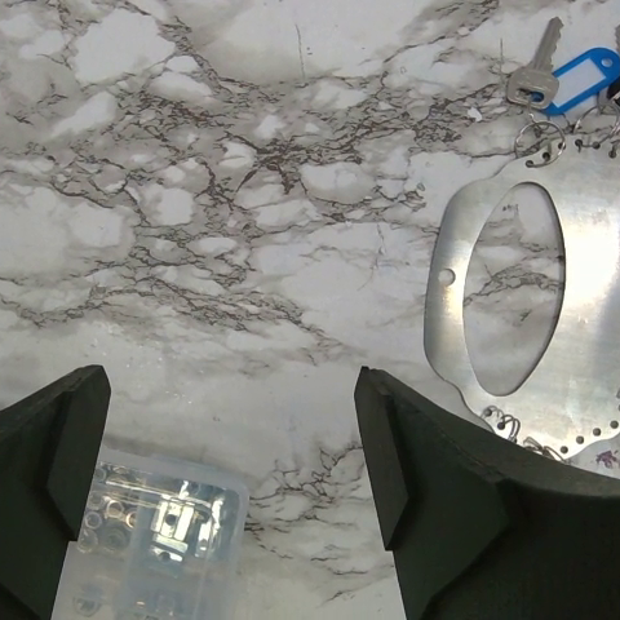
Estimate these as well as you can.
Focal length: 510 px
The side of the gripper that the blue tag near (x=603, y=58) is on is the right.
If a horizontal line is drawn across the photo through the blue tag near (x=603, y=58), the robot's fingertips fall below it.
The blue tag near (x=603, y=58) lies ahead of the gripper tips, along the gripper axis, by 199 millimeters.
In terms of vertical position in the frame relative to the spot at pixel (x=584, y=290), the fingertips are further down.
